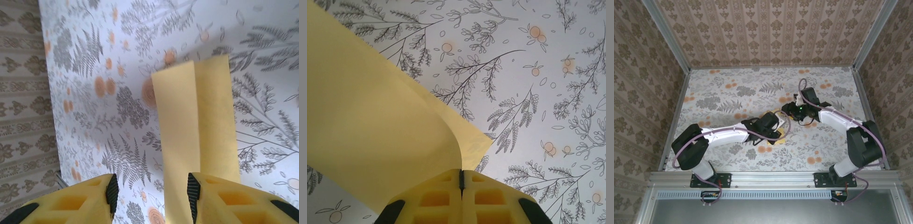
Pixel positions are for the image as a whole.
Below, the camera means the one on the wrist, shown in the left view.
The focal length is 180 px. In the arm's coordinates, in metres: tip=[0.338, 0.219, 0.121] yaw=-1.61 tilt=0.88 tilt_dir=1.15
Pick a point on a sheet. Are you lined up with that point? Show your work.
Sheet: pixel (196, 121)
Where the gripper would land, going straight down: (242, 137)
Gap right in the picture ≈ -0.039 m
Gap up in the picture ≈ 0.011 m
Picture right, in the arm's axes = (cos(yaw), sin(yaw)) = (cos(-1.61), sin(-1.61)) = (-0.039, -0.999)
Picture up, in the arm's axes = (-sin(yaw), cos(yaw)) = (0.999, -0.039)
Move = gap right × picture right + gap up × picture up = -0.039 × (-0.039, -0.999) + 0.011 × (0.999, -0.039) = (0.013, 0.039) m
Goal = tip + move = (0.338, 0.219) + (0.013, 0.039) = (0.351, 0.258) m
Length of the move = √(0.013² + 0.039²) = 0.041 m
Lined up (within 0.02 m)? 0.041 ≥ 0.02, so no
